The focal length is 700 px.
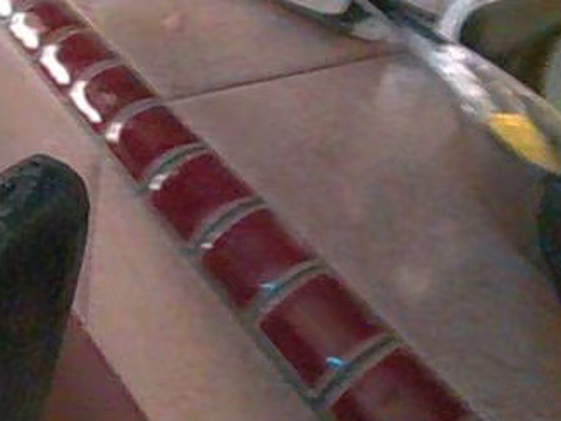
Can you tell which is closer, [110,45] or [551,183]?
[551,183]

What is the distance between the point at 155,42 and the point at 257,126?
0.044 metres

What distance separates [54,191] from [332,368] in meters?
0.064

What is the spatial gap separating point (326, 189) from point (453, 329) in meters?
0.042

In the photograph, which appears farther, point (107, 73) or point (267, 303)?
point (107, 73)

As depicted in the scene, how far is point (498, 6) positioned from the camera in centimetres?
19.4

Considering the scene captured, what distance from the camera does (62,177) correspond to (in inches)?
3.59

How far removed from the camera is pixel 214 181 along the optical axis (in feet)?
0.509

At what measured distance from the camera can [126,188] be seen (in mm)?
168

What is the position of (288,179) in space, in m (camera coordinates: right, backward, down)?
(0.002, -0.160, -0.007)

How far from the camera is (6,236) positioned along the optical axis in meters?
0.073

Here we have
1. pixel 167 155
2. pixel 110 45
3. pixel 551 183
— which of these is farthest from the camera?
pixel 110 45

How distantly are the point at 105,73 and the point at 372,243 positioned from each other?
0.083 meters

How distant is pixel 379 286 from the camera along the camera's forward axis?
0.461 ft

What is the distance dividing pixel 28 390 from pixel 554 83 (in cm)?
15.4

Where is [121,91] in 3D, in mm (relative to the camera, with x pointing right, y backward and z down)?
(-40, -174, -30)

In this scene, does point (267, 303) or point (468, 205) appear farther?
point (468, 205)

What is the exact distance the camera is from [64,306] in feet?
0.298

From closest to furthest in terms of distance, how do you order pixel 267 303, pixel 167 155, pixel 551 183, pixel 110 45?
pixel 551 183, pixel 267 303, pixel 167 155, pixel 110 45

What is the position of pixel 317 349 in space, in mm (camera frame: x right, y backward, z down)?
(7, -131, 25)

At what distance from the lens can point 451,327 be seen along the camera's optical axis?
0.447 ft

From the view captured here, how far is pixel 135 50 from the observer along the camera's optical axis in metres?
0.188

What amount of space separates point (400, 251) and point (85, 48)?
0.331 ft
